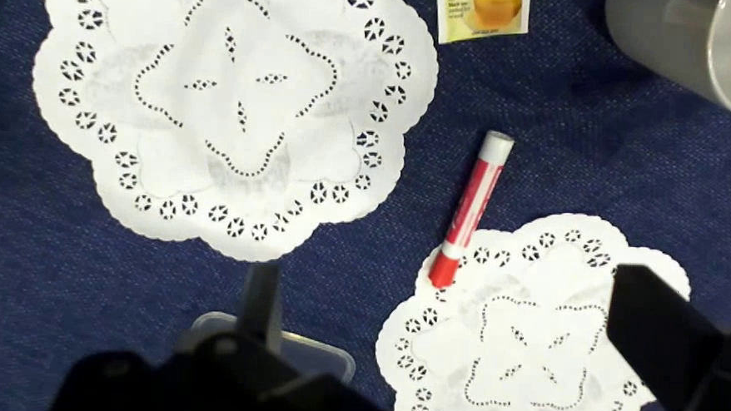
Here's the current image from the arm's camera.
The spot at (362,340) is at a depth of 18.4 in.
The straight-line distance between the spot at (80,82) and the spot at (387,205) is 8.4 in.
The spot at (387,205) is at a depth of 16.7 in.
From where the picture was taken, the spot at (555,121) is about 16.2 in away.
